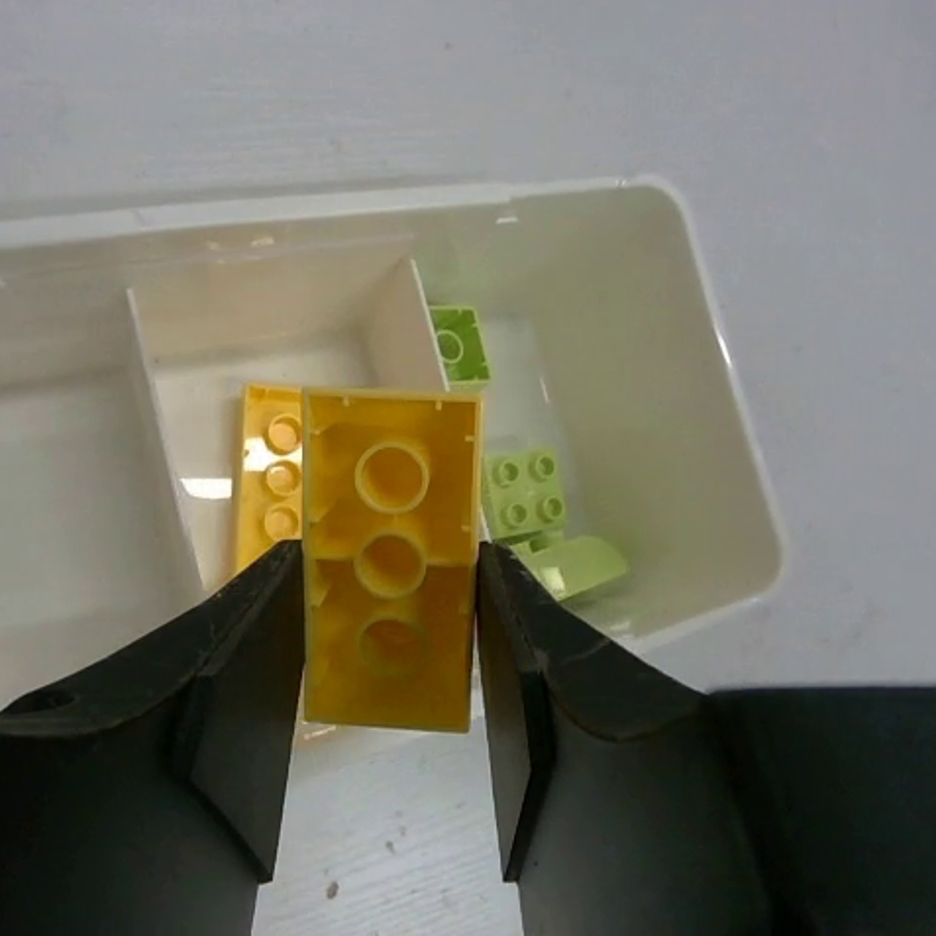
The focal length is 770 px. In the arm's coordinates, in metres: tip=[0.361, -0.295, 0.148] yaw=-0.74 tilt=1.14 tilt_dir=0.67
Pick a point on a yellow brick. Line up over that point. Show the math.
Yellow brick: pixel (387, 564)
Where the gripper would land: (404, 559)
Error right in the image ~ -0.007 m
Error up in the image ~ -0.003 m
Image right, in the arm's axes = (cos(yaw), sin(yaw)) = (cos(-0.74), sin(-0.74)) = (0.738, -0.674)
Image up, in the arm's axes = (-sin(yaw), cos(yaw)) = (0.674, 0.738)
Move = error right * image right + error up * image up = -0.007 * (0.738, -0.674) + (-0.003) * (0.674, 0.738) = (-0.007, 0.003) m
New position = tip + move = (0.361, -0.295) + (-0.007, 0.003) = (0.354, -0.292) m
Length of the move = sqrt((-0.007)**2 + 0.003**2) = 0.008 m
Lined up before the move (within 0.02 m)? 0.008 < 0.02, so yes
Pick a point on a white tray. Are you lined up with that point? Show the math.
White tray: pixel (725, 485)
Where the gripper would land: (404, 559)
Error right in the image ~ 0.130 m
Error up in the image ~ 0.037 m
Image right, in the arm's axes = (cos(yaw), sin(yaw)) = (cos(-0.74), sin(-0.74)) = (0.738, -0.674)
Image up, in the arm's axes = (-sin(yaw), cos(yaw)) = (0.674, 0.738)
Move = error right * image right + error up * image up = 0.130 * (0.738, -0.674) + 0.037 * (0.674, 0.738) = (0.121, -0.060) m
New position = tip + move = (0.361, -0.295) + (0.121, -0.060) = (0.482, -0.355) m
Length of the move = sqrt(0.121**2 + (-0.060)**2) = 0.135 m
Lined up (within 0.02 m)? 0.135 >= 0.02, so no
